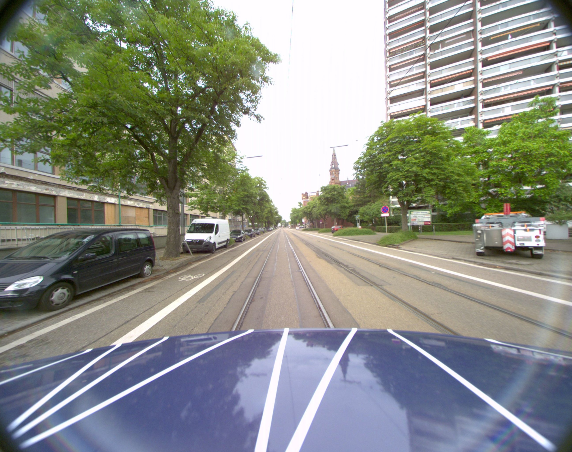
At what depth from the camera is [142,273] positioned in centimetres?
707

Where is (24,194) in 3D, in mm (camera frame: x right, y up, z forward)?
(-19966, 2526, 15265)

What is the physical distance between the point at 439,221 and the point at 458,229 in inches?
175

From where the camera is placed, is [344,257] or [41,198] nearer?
[344,257]

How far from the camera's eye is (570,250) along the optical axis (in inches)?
370

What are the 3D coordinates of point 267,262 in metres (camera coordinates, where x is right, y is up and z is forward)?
(-0.94, -1.66, 9.70)

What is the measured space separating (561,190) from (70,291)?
1443 inches

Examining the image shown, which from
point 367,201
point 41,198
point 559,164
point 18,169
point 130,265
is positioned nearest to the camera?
point 130,265

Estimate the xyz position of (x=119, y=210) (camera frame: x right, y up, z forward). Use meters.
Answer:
(-19.15, 1.98, 23.00)

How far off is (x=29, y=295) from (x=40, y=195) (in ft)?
62.1

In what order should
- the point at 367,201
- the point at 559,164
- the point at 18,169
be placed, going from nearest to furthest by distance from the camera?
the point at 18,169, the point at 559,164, the point at 367,201

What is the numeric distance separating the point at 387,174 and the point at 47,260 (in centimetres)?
1939

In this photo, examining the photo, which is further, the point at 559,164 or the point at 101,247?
the point at 559,164

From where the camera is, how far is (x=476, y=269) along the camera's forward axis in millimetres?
7295

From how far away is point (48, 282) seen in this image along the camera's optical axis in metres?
4.22

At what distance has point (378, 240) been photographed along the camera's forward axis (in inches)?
751

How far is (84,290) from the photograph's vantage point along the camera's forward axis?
16.1ft

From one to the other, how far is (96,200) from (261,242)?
56.0 feet

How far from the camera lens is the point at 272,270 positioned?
777cm

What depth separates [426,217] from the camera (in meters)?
25.5

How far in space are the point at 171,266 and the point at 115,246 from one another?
11.1 feet

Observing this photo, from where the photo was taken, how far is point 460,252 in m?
10.7

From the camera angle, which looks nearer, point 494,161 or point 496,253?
point 496,253
